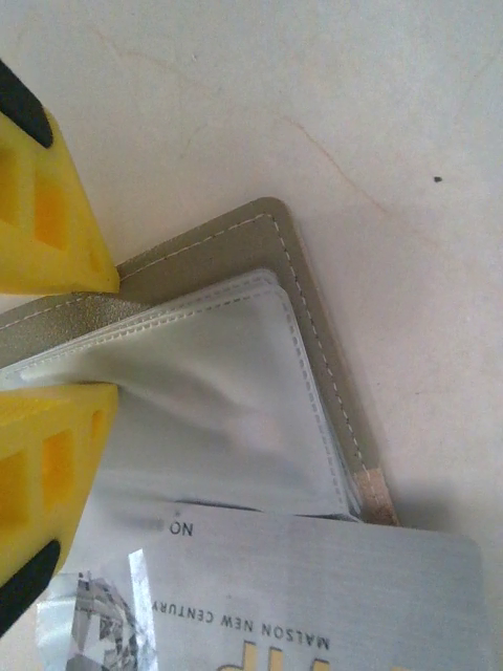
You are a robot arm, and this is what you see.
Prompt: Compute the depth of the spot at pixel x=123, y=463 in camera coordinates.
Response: 9.4 cm

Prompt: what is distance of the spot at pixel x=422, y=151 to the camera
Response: 7.3 cm

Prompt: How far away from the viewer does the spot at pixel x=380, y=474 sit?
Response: 8.4 cm

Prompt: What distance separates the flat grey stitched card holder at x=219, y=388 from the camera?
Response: 8.3 cm

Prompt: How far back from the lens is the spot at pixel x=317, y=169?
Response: 7.8 cm

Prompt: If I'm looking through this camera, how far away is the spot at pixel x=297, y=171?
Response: 7.9 cm

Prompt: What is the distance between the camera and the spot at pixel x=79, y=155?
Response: 9.1 cm

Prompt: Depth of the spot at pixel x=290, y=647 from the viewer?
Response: 7.8 cm

